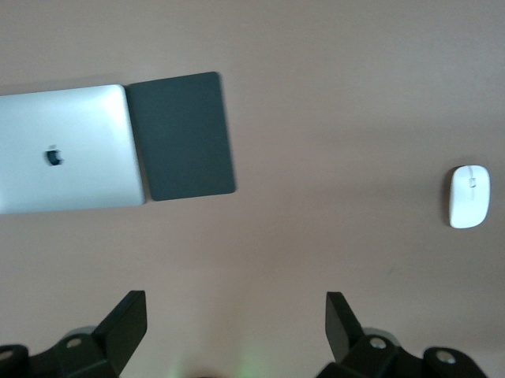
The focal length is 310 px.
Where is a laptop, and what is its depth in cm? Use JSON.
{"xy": [69, 155], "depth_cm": 53.9}
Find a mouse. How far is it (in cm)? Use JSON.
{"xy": [470, 183], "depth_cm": 50.4}
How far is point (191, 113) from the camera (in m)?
0.517
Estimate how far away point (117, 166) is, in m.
0.539
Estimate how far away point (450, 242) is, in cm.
56.1
